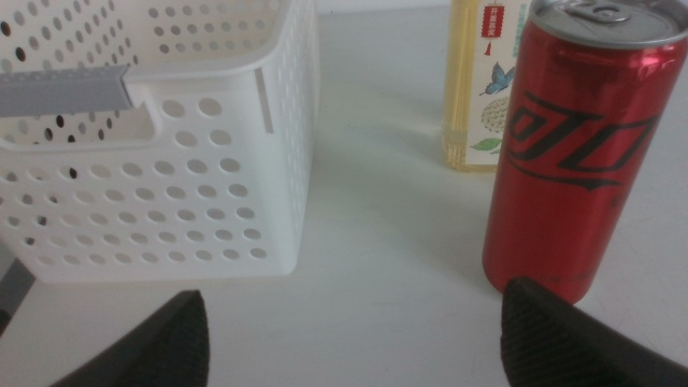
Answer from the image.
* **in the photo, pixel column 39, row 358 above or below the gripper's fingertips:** below
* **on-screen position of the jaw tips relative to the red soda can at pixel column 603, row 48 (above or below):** below
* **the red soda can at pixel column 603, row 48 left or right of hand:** right
